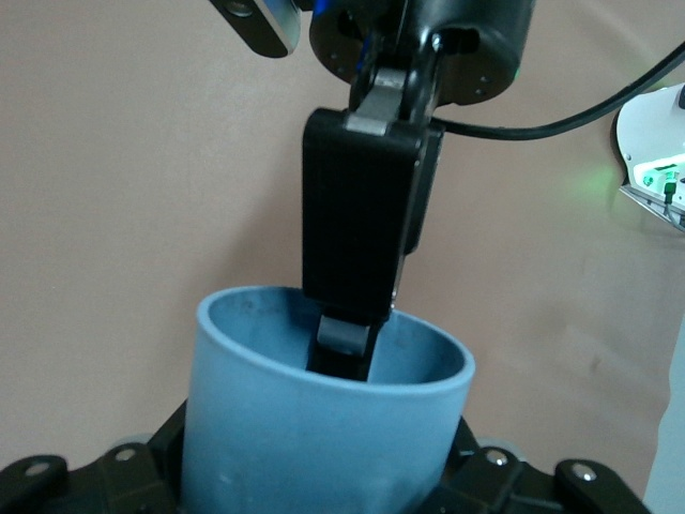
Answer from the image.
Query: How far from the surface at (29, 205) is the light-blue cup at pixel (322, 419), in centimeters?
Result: 44.5 cm
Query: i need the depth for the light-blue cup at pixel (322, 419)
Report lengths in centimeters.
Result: 8.9 cm
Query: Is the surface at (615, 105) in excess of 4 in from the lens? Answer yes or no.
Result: yes
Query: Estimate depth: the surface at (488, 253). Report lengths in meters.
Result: 0.566 m
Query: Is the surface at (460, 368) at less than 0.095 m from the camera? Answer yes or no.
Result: no
